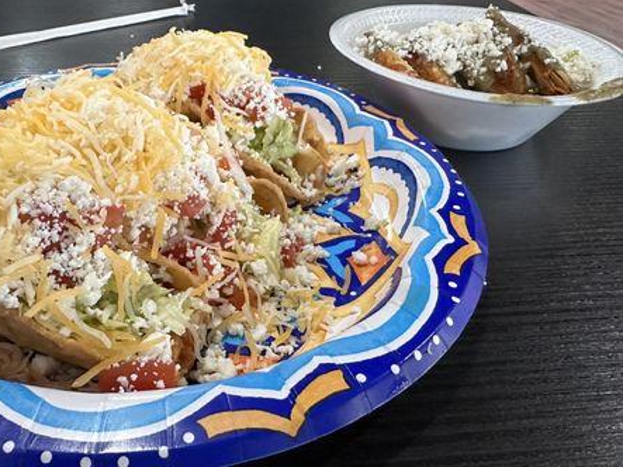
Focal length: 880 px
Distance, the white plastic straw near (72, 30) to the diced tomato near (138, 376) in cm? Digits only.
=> 38.5
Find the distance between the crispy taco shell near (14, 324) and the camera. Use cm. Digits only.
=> 30.7
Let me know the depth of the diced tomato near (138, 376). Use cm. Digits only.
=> 30.7
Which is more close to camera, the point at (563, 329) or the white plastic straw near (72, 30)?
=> point at (563, 329)
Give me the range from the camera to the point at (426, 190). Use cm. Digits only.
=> 39.7
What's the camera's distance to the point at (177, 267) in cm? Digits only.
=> 34.9
